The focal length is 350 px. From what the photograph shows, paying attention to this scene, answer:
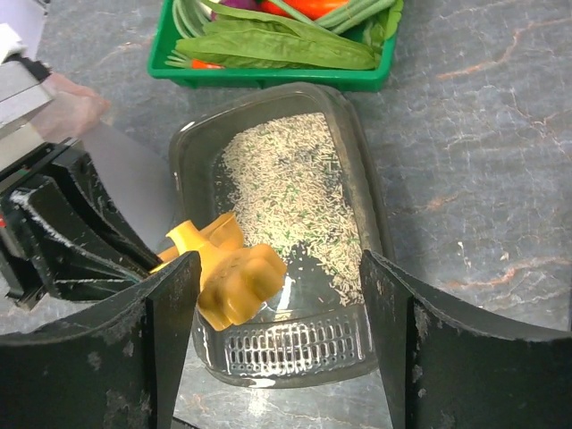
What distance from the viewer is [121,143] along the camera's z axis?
0.469 m

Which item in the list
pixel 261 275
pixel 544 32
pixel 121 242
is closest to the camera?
pixel 261 275

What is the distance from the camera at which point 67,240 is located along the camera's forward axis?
209 millimetres

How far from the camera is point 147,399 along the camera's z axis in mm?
91

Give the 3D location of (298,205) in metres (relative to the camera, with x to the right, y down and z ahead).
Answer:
(0.020, -0.014, 0.482)

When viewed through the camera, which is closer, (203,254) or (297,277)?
(203,254)

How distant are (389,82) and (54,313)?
2.207ft

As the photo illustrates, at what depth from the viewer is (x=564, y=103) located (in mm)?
401

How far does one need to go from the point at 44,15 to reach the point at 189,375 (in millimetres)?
813

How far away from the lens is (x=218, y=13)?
464mm

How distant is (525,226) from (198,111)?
489 mm

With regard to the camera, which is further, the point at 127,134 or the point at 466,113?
the point at 127,134

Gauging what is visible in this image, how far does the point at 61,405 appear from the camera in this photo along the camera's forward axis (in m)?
0.060

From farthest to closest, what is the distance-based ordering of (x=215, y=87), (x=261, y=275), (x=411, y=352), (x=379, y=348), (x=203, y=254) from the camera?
(x=215, y=87) > (x=203, y=254) > (x=261, y=275) > (x=379, y=348) > (x=411, y=352)

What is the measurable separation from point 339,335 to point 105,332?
338 mm

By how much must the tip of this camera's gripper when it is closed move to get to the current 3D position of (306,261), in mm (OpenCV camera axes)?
(32, 44, 322)

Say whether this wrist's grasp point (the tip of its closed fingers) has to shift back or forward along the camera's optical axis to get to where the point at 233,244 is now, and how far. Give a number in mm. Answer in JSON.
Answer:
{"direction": "forward", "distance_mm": 109}

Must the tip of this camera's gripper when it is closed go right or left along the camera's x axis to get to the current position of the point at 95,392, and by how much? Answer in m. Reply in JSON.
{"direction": "left", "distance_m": 0.034}

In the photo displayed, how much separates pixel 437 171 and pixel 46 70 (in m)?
0.408

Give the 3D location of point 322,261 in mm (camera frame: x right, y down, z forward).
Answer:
(50, 61, 463)

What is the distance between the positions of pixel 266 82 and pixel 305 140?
0.338 ft

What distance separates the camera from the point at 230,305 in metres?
0.140

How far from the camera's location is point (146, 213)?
0.503 metres

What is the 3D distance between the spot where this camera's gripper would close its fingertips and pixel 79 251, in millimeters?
141

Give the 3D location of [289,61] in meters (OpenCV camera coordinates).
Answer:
(0.006, -0.199, 0.449)

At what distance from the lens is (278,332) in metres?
0.404

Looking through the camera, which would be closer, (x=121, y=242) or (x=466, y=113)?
(x=121, y=242)
